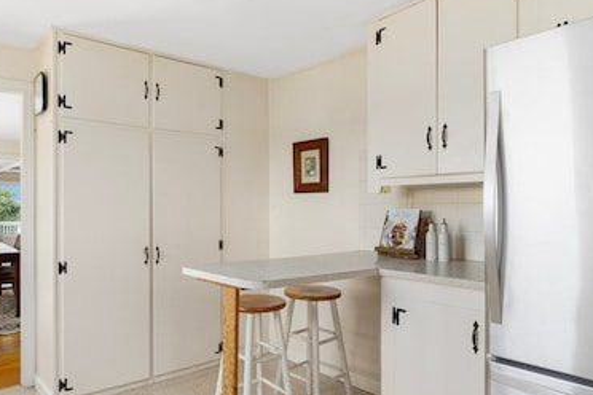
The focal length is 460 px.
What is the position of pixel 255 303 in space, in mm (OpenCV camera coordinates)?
(-216, 549, 2361)

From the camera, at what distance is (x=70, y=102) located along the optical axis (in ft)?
9.00

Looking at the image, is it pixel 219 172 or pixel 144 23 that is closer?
pixel 144 23

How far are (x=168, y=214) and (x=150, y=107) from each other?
0.74 meters

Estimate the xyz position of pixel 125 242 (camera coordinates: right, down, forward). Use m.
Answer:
(-1.14, 0.30, 2.97)

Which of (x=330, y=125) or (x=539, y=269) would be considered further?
(x=330, y=125)

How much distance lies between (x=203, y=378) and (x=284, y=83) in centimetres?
235

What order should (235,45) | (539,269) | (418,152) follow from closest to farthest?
(539,269) < (418,152) < (235,45)

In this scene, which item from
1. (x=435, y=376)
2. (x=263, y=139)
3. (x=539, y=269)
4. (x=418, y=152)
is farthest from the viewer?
(x=263, y=139)

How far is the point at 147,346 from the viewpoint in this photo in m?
3.03

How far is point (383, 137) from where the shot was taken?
8.37ft

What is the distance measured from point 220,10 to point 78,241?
161 centimetres

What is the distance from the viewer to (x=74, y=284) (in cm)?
273

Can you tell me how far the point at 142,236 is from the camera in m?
3.05

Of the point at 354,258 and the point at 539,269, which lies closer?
the point at 539,269

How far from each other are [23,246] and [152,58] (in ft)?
5.02

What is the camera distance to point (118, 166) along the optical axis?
2950mm

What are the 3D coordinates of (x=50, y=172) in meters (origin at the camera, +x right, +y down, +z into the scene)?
(-1.51, -0.15, 2.71)

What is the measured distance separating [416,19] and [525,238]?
143cm

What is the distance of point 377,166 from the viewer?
8.46ft

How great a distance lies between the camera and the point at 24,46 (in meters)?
2.95

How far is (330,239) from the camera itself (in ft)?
11.1

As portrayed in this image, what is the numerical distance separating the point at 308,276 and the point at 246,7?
1535 mm
